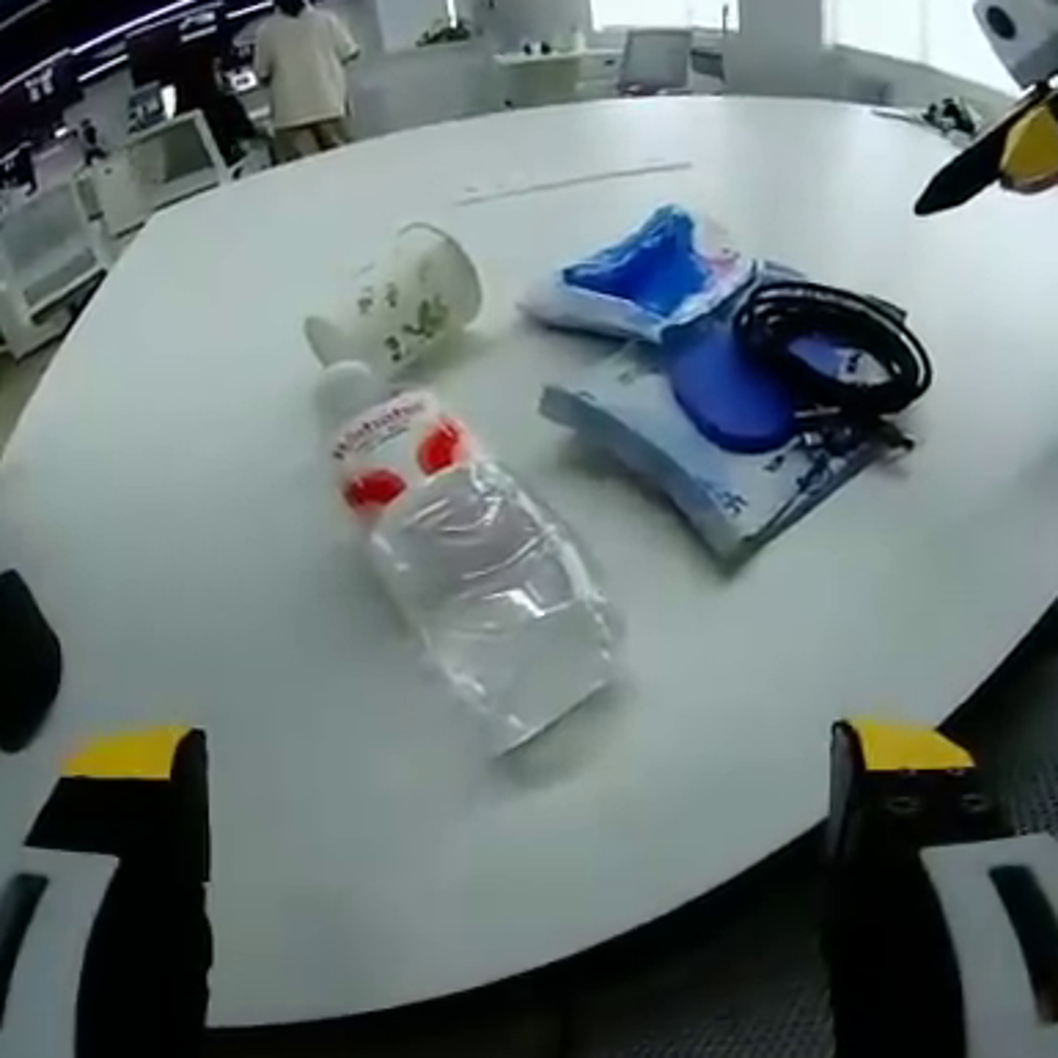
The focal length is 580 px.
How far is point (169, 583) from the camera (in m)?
0.223
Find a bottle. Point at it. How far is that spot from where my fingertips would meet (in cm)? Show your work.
Where the fingertips would meet: at (508, 701), depth ~ 12.4 cm
Bottle: at (485, 572), depth ~ 16.3 cm
Ahead = object depth - fingertip depth = 16.3 - 12.4 = 3.9 cm
Right of the fingertips ~ -0.7 cm
Down from the fingertips ~ -2.3 cm
Distance = sqrt(ahead**2 + right**2 + down**2) = sqrt(3.9**2 + (-0.7)**2 + (-2.3)**2) = 4.6 cm
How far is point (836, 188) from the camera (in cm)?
53.0
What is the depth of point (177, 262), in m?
0.567
